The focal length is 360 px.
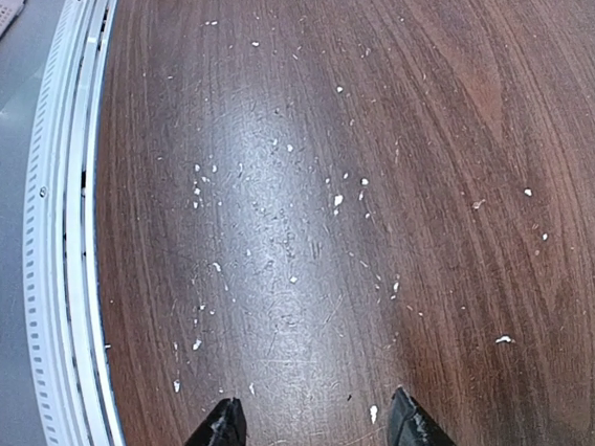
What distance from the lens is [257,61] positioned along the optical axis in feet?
0.68

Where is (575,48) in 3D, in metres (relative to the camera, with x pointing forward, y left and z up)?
(0.133, -0.148, 0.095)

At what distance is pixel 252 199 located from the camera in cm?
19.0

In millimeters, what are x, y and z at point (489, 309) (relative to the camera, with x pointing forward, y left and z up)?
(137, -84, -38)

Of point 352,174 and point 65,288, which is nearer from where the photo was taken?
point 352,174

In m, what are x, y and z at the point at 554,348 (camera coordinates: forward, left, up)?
(0.121, -0.113, -0.055)

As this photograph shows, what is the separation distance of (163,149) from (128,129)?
0.164ft

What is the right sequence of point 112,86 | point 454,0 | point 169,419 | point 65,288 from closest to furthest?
1. point 454,0
2. point 169,419
3. point 65,288
4. point 112,86

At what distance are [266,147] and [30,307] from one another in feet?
0.89

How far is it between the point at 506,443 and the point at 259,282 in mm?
147

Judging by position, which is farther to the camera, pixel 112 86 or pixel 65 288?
pixel 112 86

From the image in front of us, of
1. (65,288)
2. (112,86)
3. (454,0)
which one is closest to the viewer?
(454,0)

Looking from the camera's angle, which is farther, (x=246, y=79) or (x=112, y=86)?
(x=112, y=86)

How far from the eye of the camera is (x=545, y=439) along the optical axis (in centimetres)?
11.4

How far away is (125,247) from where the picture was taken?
0.734ft

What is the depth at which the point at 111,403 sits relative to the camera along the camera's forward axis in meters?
0.21

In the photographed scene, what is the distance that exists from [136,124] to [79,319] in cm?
15.7

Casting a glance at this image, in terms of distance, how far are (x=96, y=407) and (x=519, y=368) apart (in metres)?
0.28

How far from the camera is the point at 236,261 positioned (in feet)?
0.62

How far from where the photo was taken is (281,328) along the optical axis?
0.17 m

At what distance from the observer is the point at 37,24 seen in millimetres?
405

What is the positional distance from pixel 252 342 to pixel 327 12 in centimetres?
19.8

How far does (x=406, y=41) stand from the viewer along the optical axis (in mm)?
171
